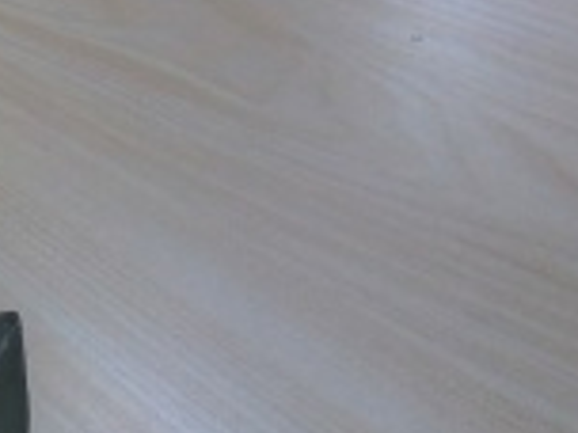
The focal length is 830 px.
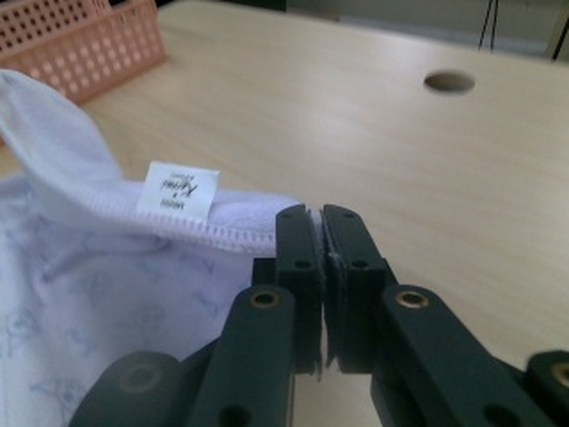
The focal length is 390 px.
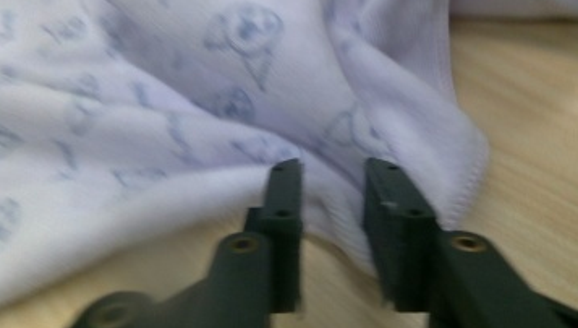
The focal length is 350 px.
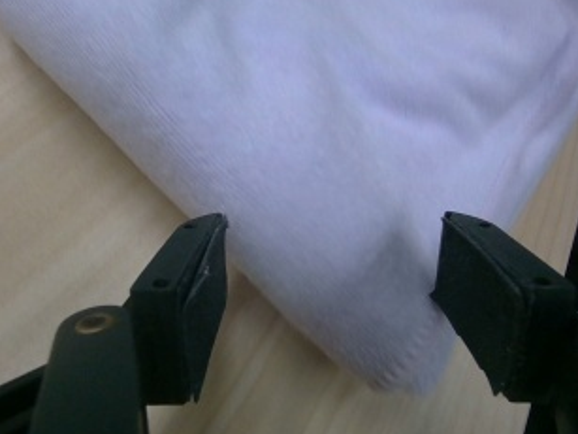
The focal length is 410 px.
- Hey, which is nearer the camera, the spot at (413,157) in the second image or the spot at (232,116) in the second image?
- the spot at (413,157) in the second image
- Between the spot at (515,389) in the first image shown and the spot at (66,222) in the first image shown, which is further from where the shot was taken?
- the spot at (66,222) in the first image shown
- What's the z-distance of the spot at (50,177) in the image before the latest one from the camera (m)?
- 0.149 metres
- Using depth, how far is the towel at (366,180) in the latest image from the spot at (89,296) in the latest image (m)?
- 0.091 metres
